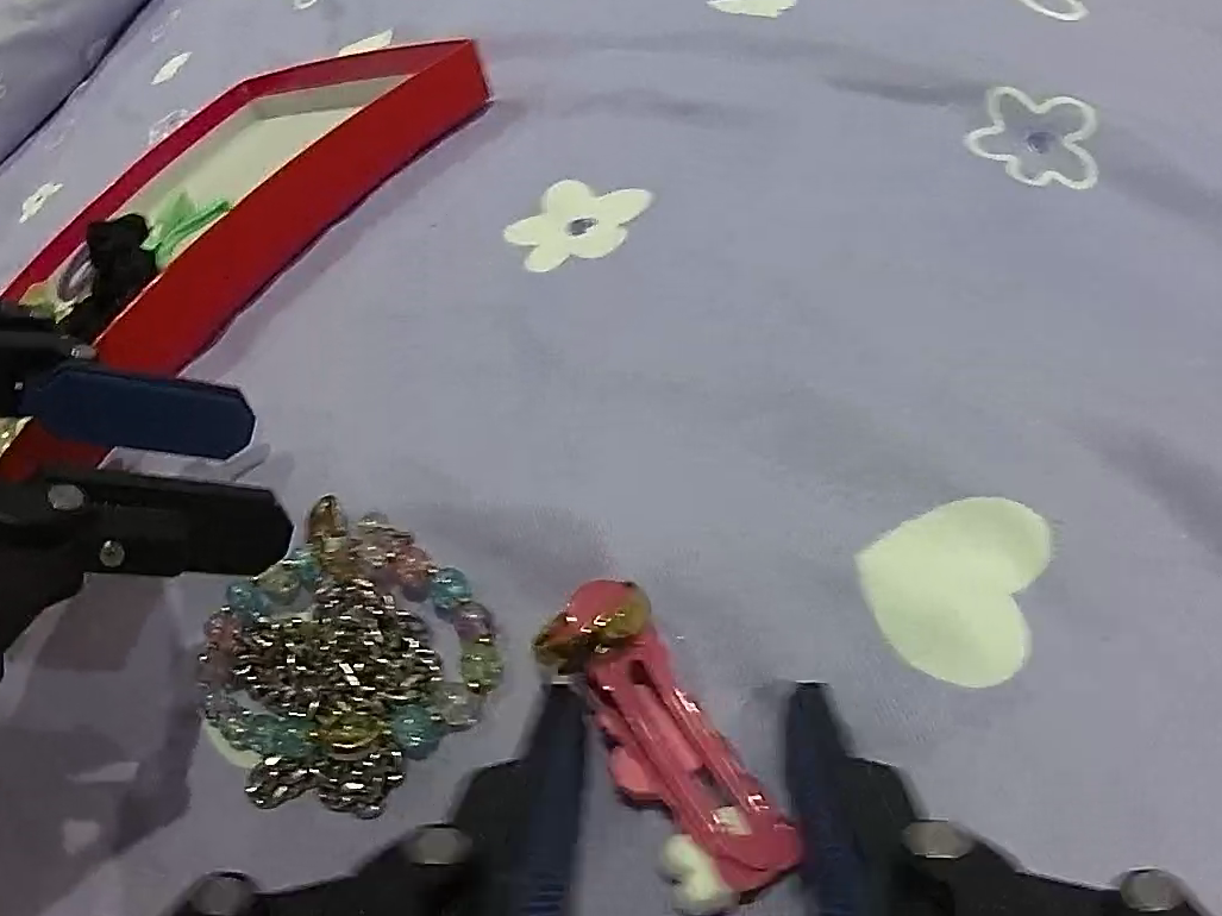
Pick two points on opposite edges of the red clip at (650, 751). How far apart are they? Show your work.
Actual size ~ 1.8 cm
Endpoints: (612, 776), (705, 716)
Size in pixels = sqrt((705 - 612)**2 + (776 - 716)**2) = 111 px
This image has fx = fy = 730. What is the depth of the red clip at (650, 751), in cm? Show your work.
Depth = focal length * actual size / size in pixels = 730 * 1.8 / 111 = 11.8 cm
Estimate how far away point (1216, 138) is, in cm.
19.6
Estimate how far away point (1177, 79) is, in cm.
20.9
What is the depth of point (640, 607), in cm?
12.5
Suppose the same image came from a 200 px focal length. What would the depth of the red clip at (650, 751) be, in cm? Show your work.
Depth = focal length * actual size / size in pixels = 200 * 1.8 / 111 = 3.2 cm
